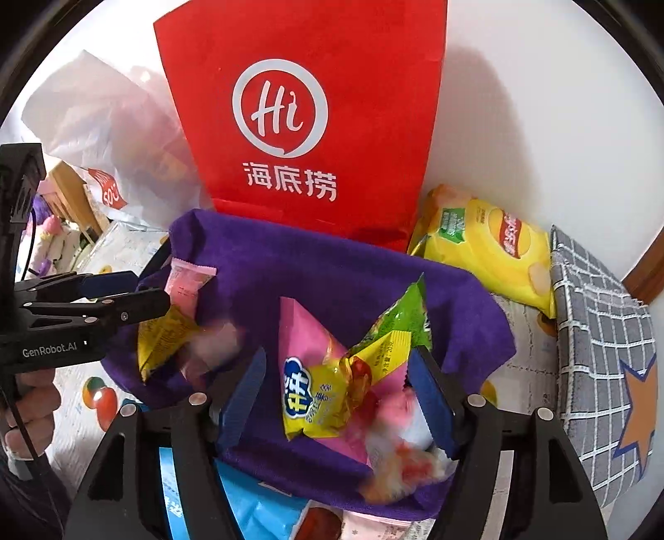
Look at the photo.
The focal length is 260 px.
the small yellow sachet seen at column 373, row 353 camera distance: 6 in
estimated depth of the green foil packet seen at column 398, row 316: 7 in
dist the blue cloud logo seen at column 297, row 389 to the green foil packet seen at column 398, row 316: 3 in
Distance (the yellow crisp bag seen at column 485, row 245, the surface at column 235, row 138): 10 in
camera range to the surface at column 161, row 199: 10 in
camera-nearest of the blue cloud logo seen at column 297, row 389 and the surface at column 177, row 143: The blue cloud logo seen at column 297, row 389
